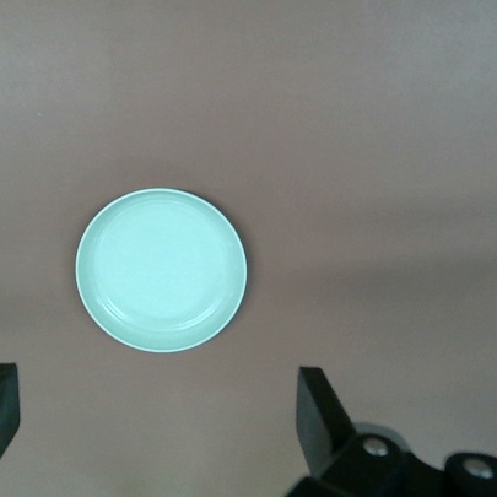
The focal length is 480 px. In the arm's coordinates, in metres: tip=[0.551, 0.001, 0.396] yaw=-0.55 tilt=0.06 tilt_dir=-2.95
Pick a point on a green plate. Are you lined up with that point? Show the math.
Green plate: pixel (162, 269)
Spot straight below the gripper: (195, 203)
Offset right in the picture ~ -0.042 m
Offset up in the picture ~ -0.081 m
Picture right, in the arm's axes = (cos(yaw), sin(yaw)) = (cos(-0.55), sin(-0.55)) = (0.853, -0.523)
Picture up, in the arm's axes = (-sin(yaw), cos(yaw)) = (0.523, 0.853)
Move = offset right * picture right + offset up * picture up = -0.042 * (0.853, -0.523) + (-0.081) * (0.523, 0.853) = (-0.078, -0.047) m
New position = tip + move = (0.551, 0.001) + (-0.078, -0.047) = (0.473, -0.046) m
Length of the move = sqrt((-0.078)**2 + (-0.047)**2) = 0.091 m
Lined up (within 0.02 m)? 0.091 >= 0.02, so no
